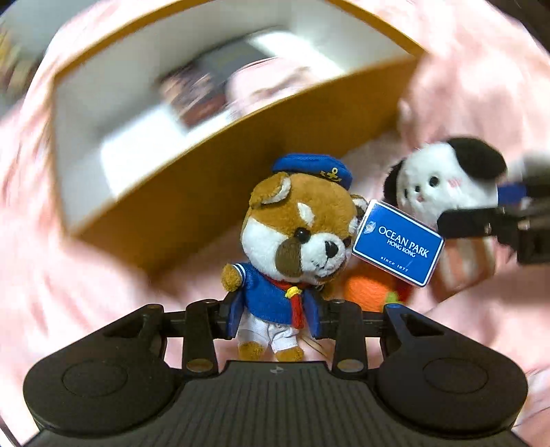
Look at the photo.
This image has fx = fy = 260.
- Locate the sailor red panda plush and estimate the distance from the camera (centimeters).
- (295, 241), 12.5 cm
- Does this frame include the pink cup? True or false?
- false
